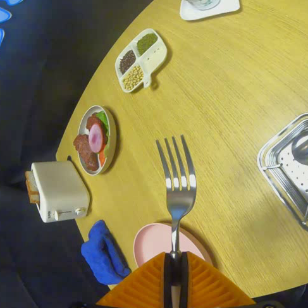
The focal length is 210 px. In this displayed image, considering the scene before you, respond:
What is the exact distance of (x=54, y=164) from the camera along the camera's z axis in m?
0.646

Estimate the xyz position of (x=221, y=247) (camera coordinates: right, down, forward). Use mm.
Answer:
(107, 175, 294)

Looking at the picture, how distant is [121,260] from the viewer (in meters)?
0.475

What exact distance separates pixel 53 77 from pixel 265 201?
69.1 cm

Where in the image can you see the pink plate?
[151, 240]

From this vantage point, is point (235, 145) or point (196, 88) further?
point (196, 88)

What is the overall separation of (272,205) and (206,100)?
214 millimetres

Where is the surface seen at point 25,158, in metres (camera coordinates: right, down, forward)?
(-0.599, 0.007, 0.832)

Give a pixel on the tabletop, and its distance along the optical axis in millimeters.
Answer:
(275, 64), 237 millimeters

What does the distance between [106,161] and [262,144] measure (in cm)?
35.3

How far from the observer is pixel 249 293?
0.242 metres

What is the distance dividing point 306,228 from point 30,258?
1.009m

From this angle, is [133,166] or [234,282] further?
[133,166]

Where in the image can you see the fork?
(178, 185)

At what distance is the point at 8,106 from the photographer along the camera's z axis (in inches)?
22.50

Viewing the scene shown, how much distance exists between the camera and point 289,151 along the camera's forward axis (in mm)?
228

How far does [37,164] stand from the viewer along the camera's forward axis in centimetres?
60.9

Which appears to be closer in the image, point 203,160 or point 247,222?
point 247,222

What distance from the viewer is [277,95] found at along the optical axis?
0.239 metres

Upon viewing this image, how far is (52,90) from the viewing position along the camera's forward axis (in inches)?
24.68
